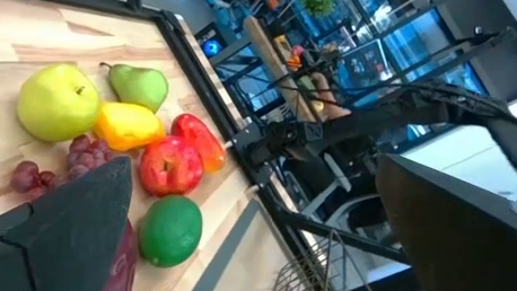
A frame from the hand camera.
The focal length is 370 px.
For the green pear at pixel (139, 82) to switch to the other side of the gripper, must it move right or left in the camera's view?
(A) right
(B) left
Answer:
(A)
If this image were a map with north pointing down, which of the dark maroon apple at pixel (119, 287) or the green pear would lie further north?
(A) the green pear
(B) the dark maroon apple
Answer:
(B)
Does a band rising from the image's bottom edge touch the dark maroon apple at pixel (119, 287) before it touches the green apple at pixel (58, 100)?
(A) no
(B) yes
Answer:
(B)
If a tag for the gripper must sit beside it facing the green pear, should it go on the gripper's left or right side?
(A) right
(B) left
Answer:
(B)
Is the claim 'the dark maroon apple at pixel (119, 287) is nearer the camera than the green pear' true?
(A) yes
(B) no
Answer:
(A)
Which side should I shove the green apple at pixel (58, 100) from, right or left, so it slides out of the frame across the more distant side edge?
(A) right
(B) left
Answer:
(B)
